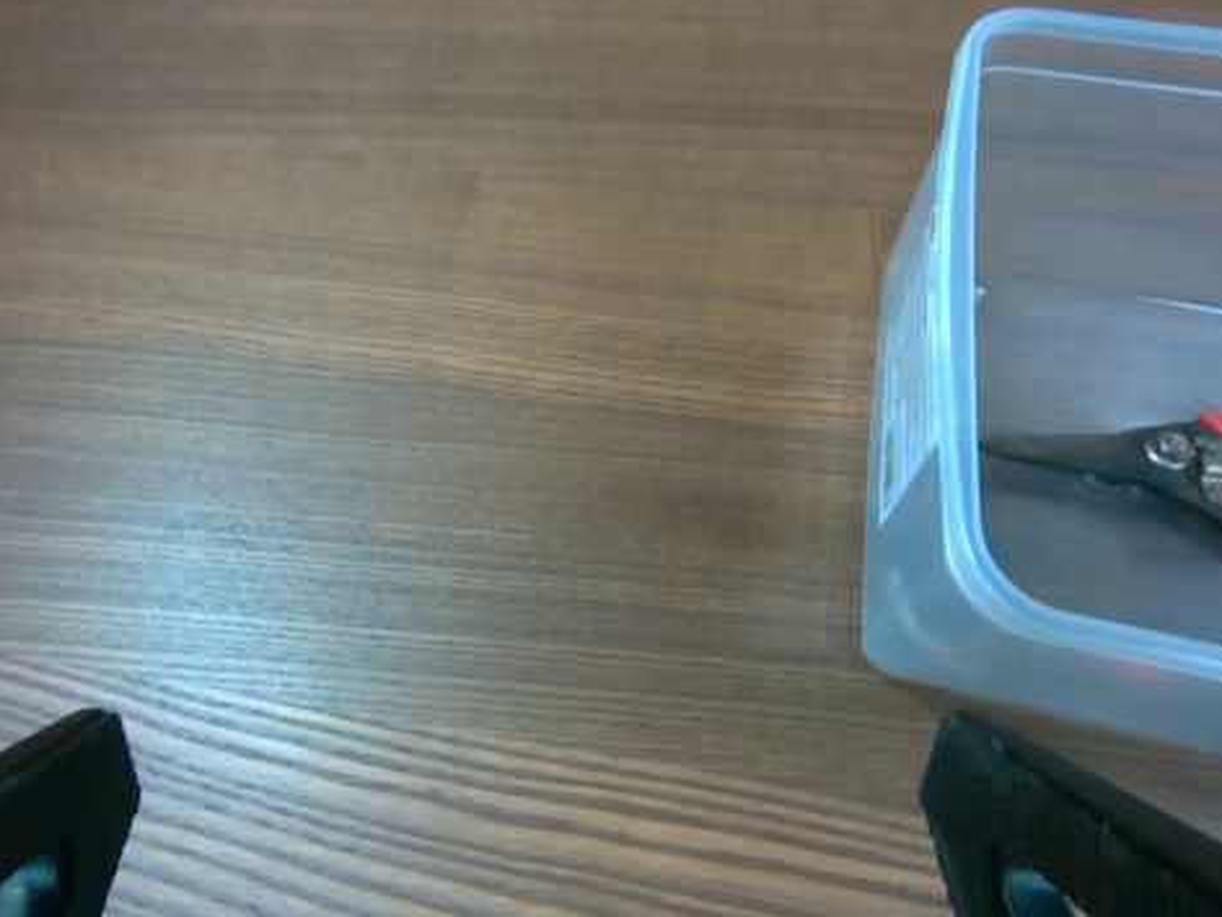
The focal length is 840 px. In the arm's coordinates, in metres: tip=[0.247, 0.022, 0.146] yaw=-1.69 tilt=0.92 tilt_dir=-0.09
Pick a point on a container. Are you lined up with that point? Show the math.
Container: pixel (1124, 268)
Where the gripper would land if lowered straight down: (555, 825)
Offset right in the image ≈ 0.209 m
Offset up in the image ≈ 0.187 m
Image right, in the arm's axes = (cos(yaw), sin(yaw)) = (cos(-1.69), sin(-1.69)) = (-0.119, -0.993)
Image up, in the arm's axes = (-sin(yaw), cos(yaw)) = (0.993, -0.119)
Move = offset right · image right + offset up · image up = 0.209 · (-0.119, -0.993) + 0.187 · (0.993, -0.119) = (0.161, -0.230) m
New position = tip + move = (0.247, 0.022) + (0.161, -0.230) = (0.408, -0.208) m
Distance to move = √(0.161² + (-0.230)²) = 0.281 m
Lined up (within 0.02 m)? 0.281 ≥ 0.02, so no
